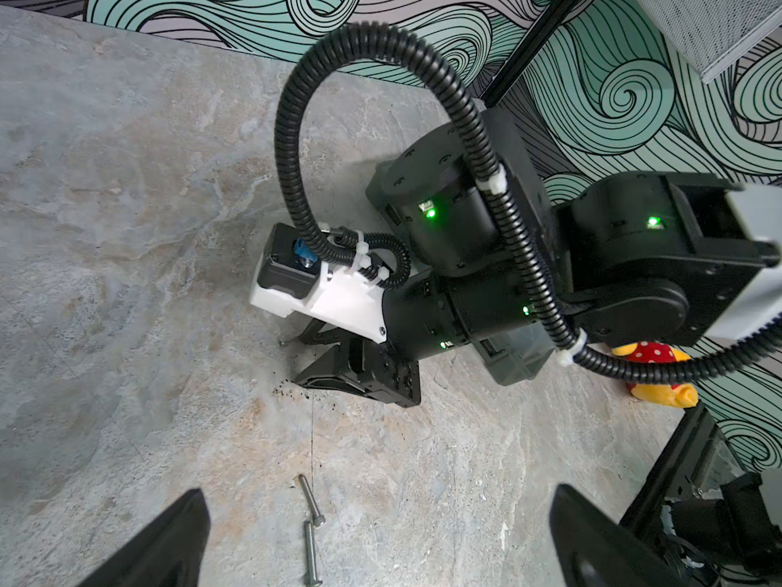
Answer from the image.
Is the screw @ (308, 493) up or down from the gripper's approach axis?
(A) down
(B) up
(A) down
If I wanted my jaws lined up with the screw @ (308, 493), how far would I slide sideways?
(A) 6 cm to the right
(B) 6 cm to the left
(B) 6 cm to the left
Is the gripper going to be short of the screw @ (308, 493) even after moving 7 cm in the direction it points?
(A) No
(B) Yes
(B) Yes
